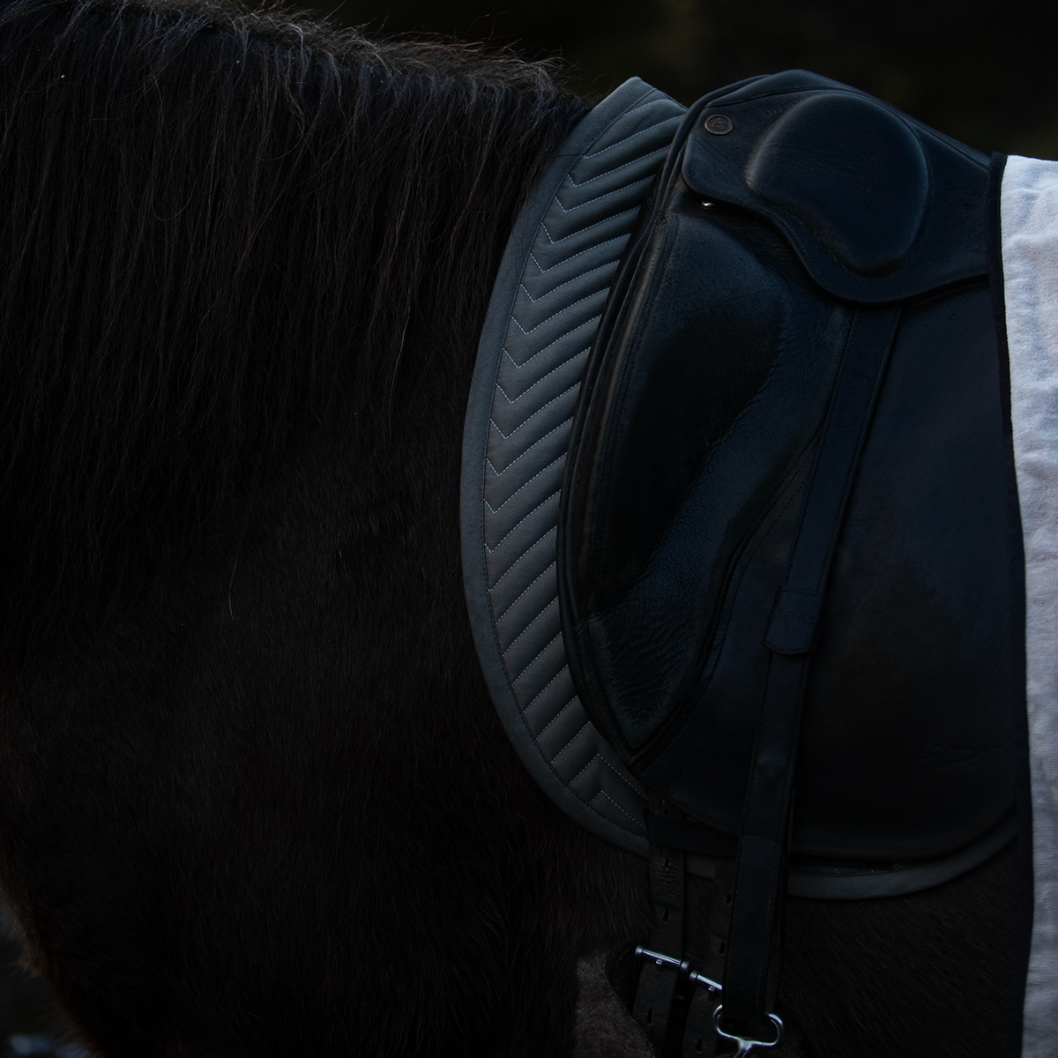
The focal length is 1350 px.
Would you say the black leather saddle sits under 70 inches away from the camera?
yes
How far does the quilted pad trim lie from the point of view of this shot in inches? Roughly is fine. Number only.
36
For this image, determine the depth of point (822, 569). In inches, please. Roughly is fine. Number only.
34
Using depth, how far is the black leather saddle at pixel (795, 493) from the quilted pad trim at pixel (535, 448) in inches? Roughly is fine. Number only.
7
